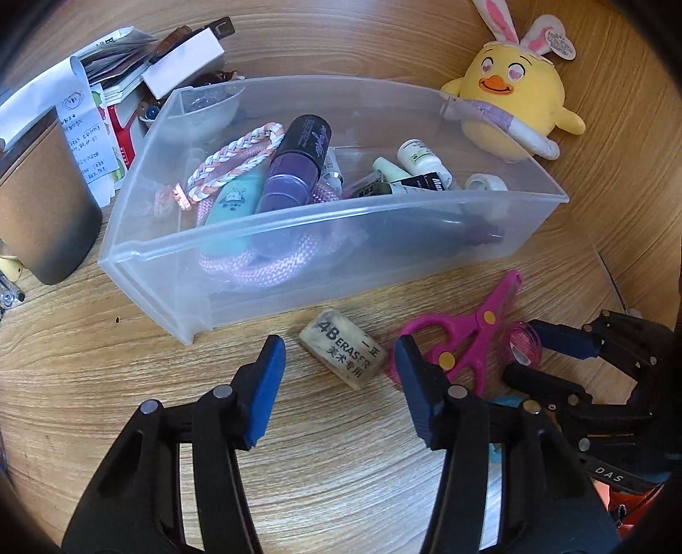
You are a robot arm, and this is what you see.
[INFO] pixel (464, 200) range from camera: 9.4 cm
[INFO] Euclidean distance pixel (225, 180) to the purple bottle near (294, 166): 3.7 cm
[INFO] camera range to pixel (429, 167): 18.8 cm
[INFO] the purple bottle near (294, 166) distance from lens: 10.6 cm
